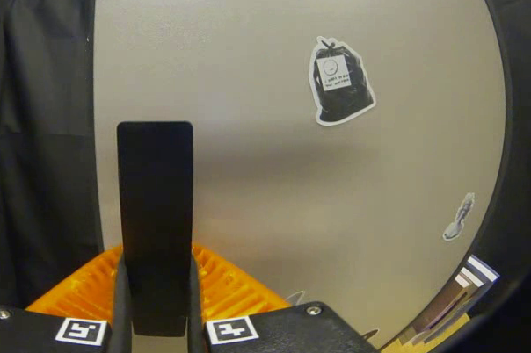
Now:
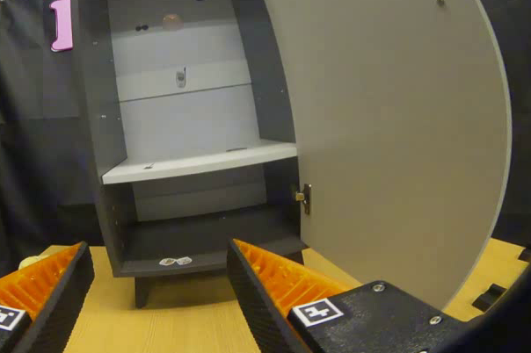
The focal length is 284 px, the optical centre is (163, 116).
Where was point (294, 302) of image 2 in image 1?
on the gripper
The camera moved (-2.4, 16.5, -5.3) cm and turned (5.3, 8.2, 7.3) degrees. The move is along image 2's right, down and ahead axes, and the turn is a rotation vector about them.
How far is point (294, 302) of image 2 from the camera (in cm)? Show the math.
In image 1: it moves with the camera, so can't triangulate
Depth by eye ≈ 7.6 cm
